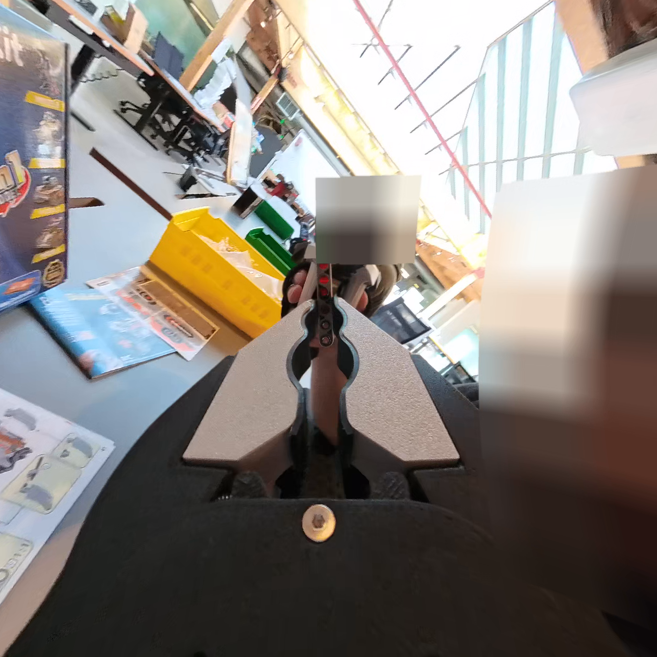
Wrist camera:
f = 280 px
Please report the distance between the lens and the grey table at (x=111, y=223).
Estimated at 20.0 inches.
Say which is more distant from the camera: the booklet at (x=97, y=325) or the spot at (x=316, y=13).
It would be the spot at (x=316, y=13).
Is the spot at (x=23, y=1) in excess of 70 inches from the lens?
Yep
Is the yellow bin at (x=213, y=271) less than 10 inches from the camera?
Nope
Distance, the yellow bin at (x=213, y=271) to the booklet at (x=97, y=325)?
Around 9.0 inches.
Need the closer of the spot at (x=91, y=411) and the spot at (x=292, y=477) to the camera.
The spot at (x=91, y=411) is nearer the lens.
